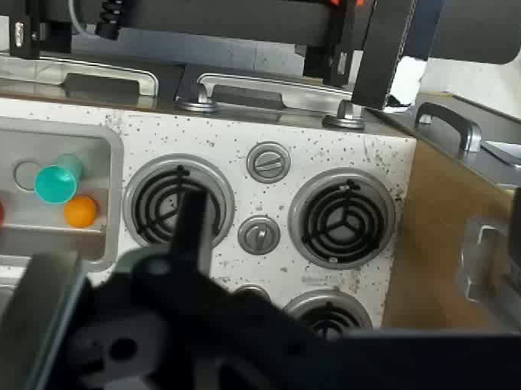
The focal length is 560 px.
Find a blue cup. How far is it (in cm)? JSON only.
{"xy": [59, 176], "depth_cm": 64.2}
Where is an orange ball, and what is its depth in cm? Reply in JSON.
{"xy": [83, 207], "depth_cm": 69.2}
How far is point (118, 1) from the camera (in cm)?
44.8
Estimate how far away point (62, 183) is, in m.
0.643
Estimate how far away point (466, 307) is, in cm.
52.1
